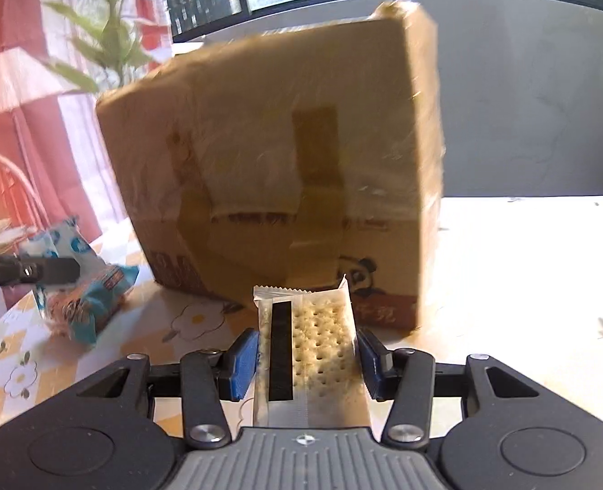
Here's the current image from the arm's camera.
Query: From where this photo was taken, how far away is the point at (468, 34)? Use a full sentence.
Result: The point at (468, 34) sits 105.3 cm from the camera.
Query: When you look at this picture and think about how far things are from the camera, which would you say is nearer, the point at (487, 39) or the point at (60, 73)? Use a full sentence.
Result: Checking the point at (487, 39) against the point at (60, 73), the one with less depth is the point at (60, 73).
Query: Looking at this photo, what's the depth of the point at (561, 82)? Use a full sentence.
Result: From the viewpoint of this photo, the point at (561, 82) is 101.2 cm away.
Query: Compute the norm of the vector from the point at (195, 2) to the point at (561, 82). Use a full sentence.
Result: The direct distance between the point at (195, 2) and the point at (561, 82) works out to 182.3 cm.
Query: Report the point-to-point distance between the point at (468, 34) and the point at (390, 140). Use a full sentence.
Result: The Euclidean distance from the point at (468, 34) to the point at (390, 140) measures 134.8 cm.
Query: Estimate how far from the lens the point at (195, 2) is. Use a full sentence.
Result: The point at (195, 2) is at a depth of 138.9 cm.
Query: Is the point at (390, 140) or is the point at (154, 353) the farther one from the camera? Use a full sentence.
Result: Of the point at (390, 140) and the point at (154, 353), the more remote from the camera is the point at (154, 353).
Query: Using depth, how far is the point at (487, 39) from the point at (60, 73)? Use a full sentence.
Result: The distance from the point at (487, 39) to the point at (60, 73) is 144.6 cm.
